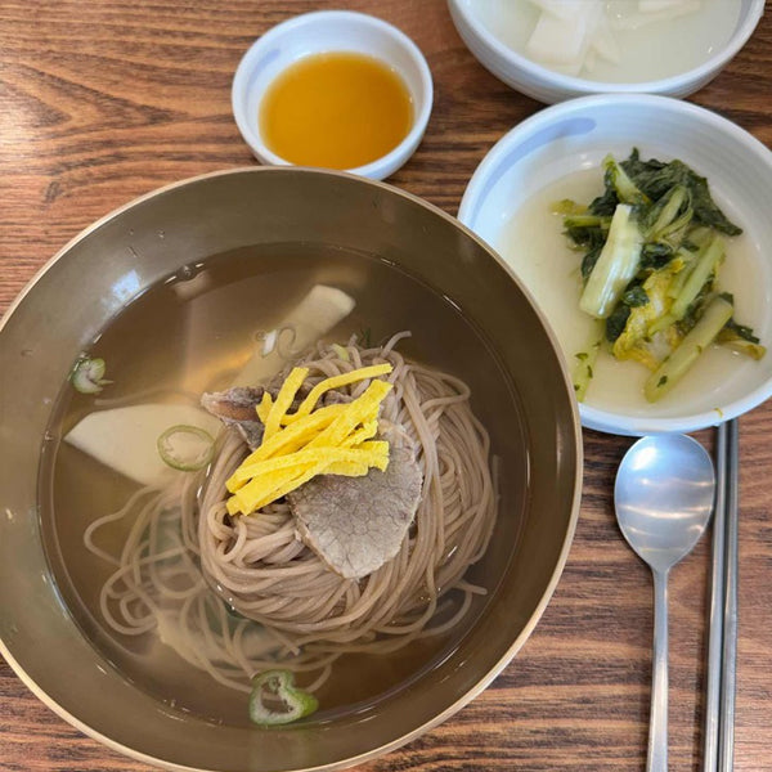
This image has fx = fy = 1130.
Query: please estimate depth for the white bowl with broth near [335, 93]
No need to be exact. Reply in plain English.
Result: The white bowl with broth near [335, 93] appears at a camera distance of 20 inches.
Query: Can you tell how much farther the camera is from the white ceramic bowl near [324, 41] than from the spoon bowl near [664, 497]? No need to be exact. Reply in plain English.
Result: The white ceramic bowl near [324, 41] sits deeper in the scene than the spoon bowl near [664, 497], by 3 inches.
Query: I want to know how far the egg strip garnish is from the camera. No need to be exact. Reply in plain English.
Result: The egg strip garnish is at a depth of 15 inches.
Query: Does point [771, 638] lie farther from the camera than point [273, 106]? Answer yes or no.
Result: No
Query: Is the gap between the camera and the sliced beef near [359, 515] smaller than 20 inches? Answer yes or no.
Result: Yes
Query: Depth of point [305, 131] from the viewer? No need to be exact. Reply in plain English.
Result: Seen from the camera, point [305, 131] lies at a depth of 20 inches.
